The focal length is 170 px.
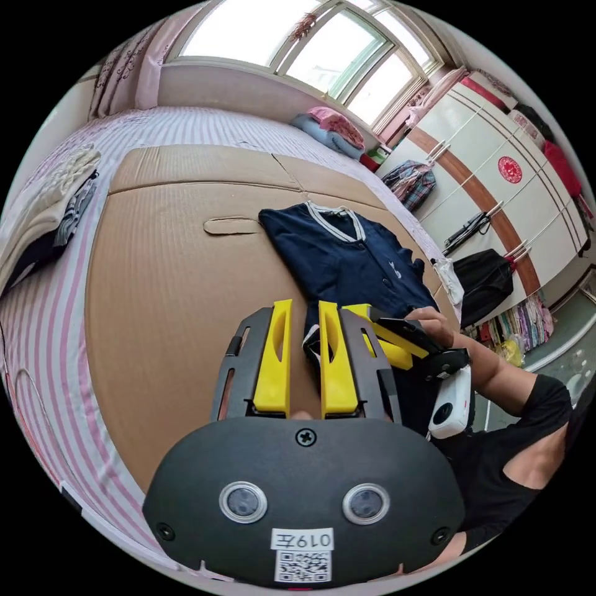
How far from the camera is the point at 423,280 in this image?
76.6 cm

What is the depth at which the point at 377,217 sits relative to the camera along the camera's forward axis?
871 millimetres

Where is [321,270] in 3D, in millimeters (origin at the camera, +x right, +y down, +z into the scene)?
(49, -72, 404)

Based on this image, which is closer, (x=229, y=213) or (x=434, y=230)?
(x=229, y=213)

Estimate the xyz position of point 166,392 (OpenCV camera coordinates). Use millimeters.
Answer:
(-176, 118, 169)

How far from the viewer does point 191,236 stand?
0.964 feet

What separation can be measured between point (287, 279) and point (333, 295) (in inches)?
4.20

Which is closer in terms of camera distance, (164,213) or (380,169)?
(164,213)

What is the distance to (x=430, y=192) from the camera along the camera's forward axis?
1944 mm

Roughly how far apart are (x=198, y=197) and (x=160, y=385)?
0.42 metres

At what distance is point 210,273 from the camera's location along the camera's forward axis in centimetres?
28.1

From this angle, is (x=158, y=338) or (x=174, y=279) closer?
(x=158, y=338)

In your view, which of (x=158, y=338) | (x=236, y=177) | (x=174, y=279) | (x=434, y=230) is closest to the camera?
(x=158, y=338)

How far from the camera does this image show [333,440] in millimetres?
45

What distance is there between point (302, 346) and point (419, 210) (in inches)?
122.34

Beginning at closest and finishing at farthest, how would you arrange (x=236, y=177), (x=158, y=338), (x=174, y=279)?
(x=158, y=338), (x=174, y=279), (x=236, y=177)

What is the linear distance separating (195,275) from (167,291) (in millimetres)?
56

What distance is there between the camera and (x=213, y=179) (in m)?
0.40

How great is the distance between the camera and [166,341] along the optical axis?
0.20m

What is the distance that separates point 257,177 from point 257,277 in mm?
424

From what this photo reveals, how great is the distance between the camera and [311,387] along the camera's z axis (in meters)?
0.27

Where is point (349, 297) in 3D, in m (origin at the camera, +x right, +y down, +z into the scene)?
(0.117, -0.010, 0.412)

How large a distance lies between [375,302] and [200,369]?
432 millimetres
